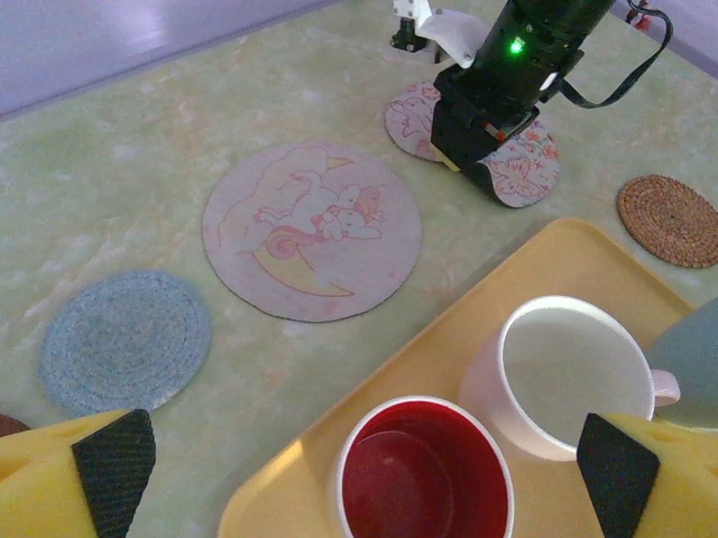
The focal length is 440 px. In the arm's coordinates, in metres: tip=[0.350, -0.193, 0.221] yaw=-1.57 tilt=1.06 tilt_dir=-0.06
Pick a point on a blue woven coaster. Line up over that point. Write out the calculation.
Blue woven coaster: at (126, 340)
Going straight down, the gripper lands at: (332, 474)
Offset right in the image ≈ -0.140 m
Offset up in the image ≈ 0.085 m
Image right, in the arm's axes = (cos(yaw), sin(yaw)) = (cos(-1.57), sin(-1.57)) = (0.001, -1.000)
Image up, in the arm's axes = (-sin(yaw), cos(yaw)) = (1.000, 0.001)
Move = offset right * image right + offset up * image up = -0.140 * (0.001, -1.000) + 0.085 * (1.000, 0.001) = (0.085, 0.140) m
Goal = tip + move = (0.350, -0.193) + (0.085, 0.140) = (0.435, -0.053) m
Length of the move = sqrt(0.085^2 + 0.140^2) = 0.164 m
Lined up to begin with (within 0.02 m)? 0.164 >= 0.02, so no
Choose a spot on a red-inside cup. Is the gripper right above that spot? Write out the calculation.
Red-inside cup: at (424, 481)
Going straight down, the gripper lands at: (332, 474)
Offset right in the image ≈ 0.060 m
Offset up in the image ≈ 0.006 m
Image right, in the arm's axes = (cos(yaw), sin(yaw)) = (cos(-1.57), sin(-1.57)) = (0.001, -1.000)
Image up, in the arm's axes = (-sin(yaw), cos(yaw)) = (1.000, 0.001)
Move = offset right * image right + offset up * image up = 0.060 * (0.001, -1.000) + 0.006 * (1.000, 0.001) = (0.006, -0.060) m
Goal = tip + move = (0.350, -0.193) + (0.006, -0.060) = (0.356, -0.253) m
Length of the move = sqrt(0.006^2 + (-0.060)^2) = 0.060 m
Lined up (within 0.02 m)? 0.060 >= 0.02, so no
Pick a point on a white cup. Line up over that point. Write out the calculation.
White cup: at (572, 376)
Going straight down, the gripper lands at: (332, 474)
Offset right in the image ≈ 0.143 m
Offset up in the image ≈ 0.061 m
Image right, in the arm's axes = (cos(yaw), sin(yaw)) = (cos(-1.57), sin(-1.57)) = (0.001, -1.000)
Image up, in the arm's axes = (-sin(yaw), cos(yaw)) = (1.000, 0.001)
Move = offset right * image right + offset up * image up = 0.143 * (0.001, -1.000) + 0.061 * (1.000, 0.001) = (0.061, -0.143) m
Goal = tip + move = (0.350, -0.193) + (0.061, -0.143) = (0.411, -0.336) m
Length of the move = sqrt(0.061^2 + (-0.143)^2) = 0.155 m
Lined up to begin with (within 0.02 m)? 0.155 >= 0.02, so no
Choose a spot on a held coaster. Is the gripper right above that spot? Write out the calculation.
Held coaster: at (522, 174)
Going straight down, the gripper lands at: (332, 474)
Offset right in the image ≈ 0.173 m
Offset up in the image ≈ 0.279 m
Image right, in the arm's axes = (cos(yaw), sin(yaw)) = (cos(-1.57), sin(-1.57)) = (0.001, -1.000)
Image up, in the arm's axes = (-sin(yaw), cos(yaw)) = (1.000, 0.001)
Move = offset right * image right + offset up * image up = 0.173 * (0.001, -1.000) + 0.279 * (1.000, 0.001) = (0.279, -0.173) m
Goal = tip + move = (0.350, -0.193) + (0.279, -0.173) = (0.629, -0.366) m
Length of the move = sqrt(0.279^2 + (-0.173)^2) = 0.328 m
Lined up (within 0.02 m)? 0.328 >= 0.02, so no
